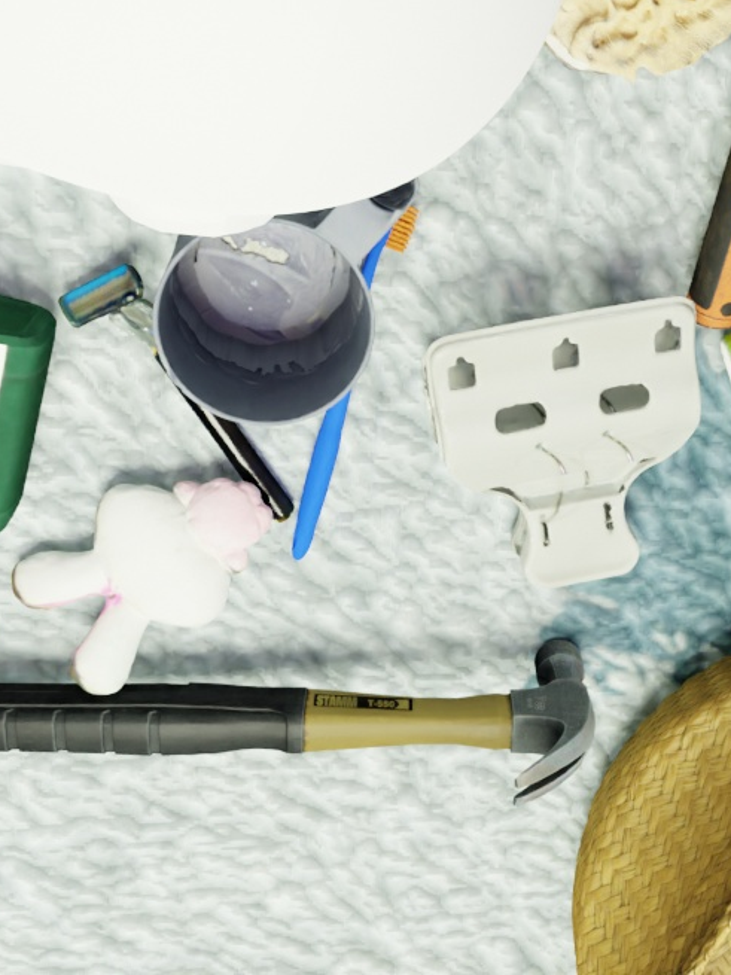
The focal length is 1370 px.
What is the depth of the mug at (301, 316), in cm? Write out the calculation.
Edges: (177, 385), (413, 184)
Actual size across the line of sight ≈ 12.8 cm
Size in pixels = √((413 - 177)² + (385 - 184)²) = 310 px
Distance from the camera = focal length × actual size / size in pixels = 1370 × 12.8 / 310 = 56.6 cm
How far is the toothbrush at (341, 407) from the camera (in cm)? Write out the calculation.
Edges: (406, 209), (295, 559)
Actual size across the line of sight ≈ 17.1 cm
Size in pixels = √((406 - 295)² + (559 - 209)²) = 367 px
Distance from the camera = focal length × actual size / size in pixels = 1370 × 17.1 / 367 = 63.8 cm
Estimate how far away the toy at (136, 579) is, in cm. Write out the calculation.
Edges: (74, 659), (272, 510)
Actual size across the line of sight ≈ 11.5 cm
Size in pixels = √((272 - 74)² + (659 - 510)²) = 248 px
Distance from the camera = focal length × actual size / size in pixels = 1370 × 11.5 / 248 = 63.5 cm
